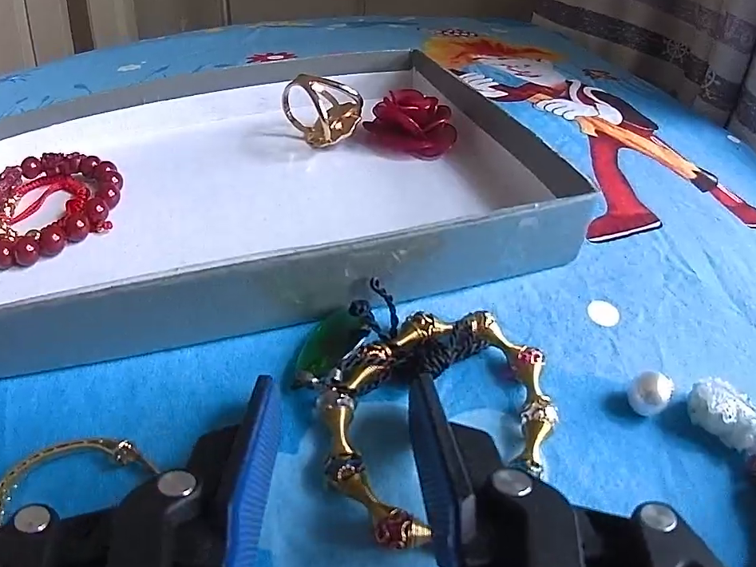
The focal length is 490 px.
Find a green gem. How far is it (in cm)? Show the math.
Location: (340, 331)
Endpoints: (295, 375), (356, 314)
Apparent span = √((356 - 295)² + (375 - 314)²) = 86 px
Real span ≈ 2.6 cm
Depth = focal length · real span / apparent span = 490 · 2.6 / 86 = 14.8 cm
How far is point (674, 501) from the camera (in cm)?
10.2
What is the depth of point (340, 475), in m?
0.11
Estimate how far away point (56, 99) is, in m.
0.33
